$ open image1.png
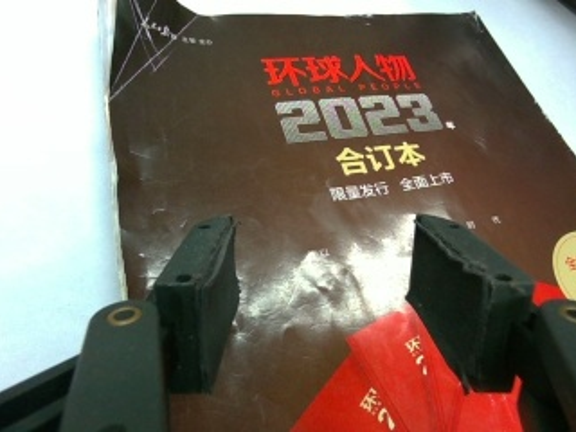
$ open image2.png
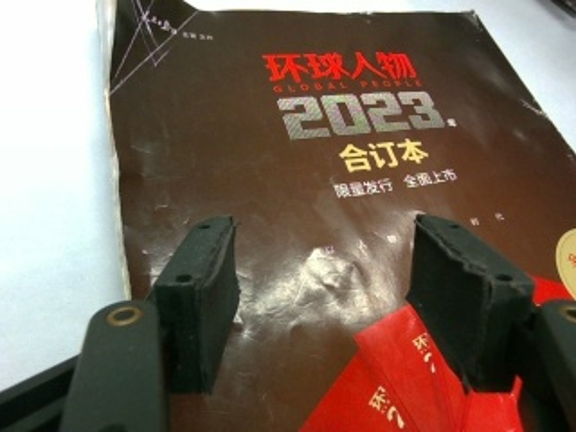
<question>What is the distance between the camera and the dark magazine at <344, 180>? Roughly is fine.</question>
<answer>Approximately 6 inches</answer>
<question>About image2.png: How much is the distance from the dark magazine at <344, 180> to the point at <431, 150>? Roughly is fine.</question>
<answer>Approximately 2 inches</answer>
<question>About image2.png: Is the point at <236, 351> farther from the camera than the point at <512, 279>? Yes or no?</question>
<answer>Yes</answer>
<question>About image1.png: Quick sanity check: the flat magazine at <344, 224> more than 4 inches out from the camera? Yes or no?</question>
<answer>Yes</answer>
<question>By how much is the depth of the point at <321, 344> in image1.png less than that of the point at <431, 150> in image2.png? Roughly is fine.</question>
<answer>2 inches</answer>
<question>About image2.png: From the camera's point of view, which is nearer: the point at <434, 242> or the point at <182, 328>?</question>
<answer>The point at <182, 328></answer>
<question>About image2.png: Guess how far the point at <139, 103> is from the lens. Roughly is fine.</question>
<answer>Approximately 6 inches</answer>
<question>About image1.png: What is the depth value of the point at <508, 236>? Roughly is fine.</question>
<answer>Approximately 6 inches</answer>
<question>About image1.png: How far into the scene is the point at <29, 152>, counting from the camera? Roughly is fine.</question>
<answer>Approximately 6 inches</answer>
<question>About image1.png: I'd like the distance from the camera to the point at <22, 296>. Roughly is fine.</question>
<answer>Approximately 5 inches</answer>
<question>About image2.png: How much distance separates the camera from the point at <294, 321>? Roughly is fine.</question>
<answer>Approximately 5 inches</answer>
